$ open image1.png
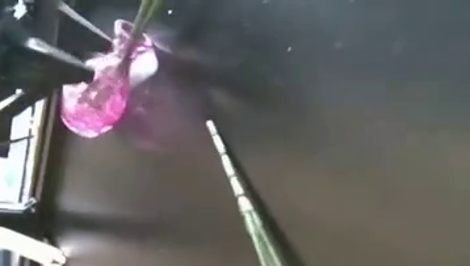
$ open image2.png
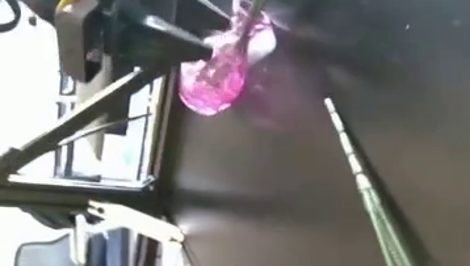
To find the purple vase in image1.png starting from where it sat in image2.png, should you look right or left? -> left
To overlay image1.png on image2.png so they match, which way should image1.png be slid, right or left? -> right
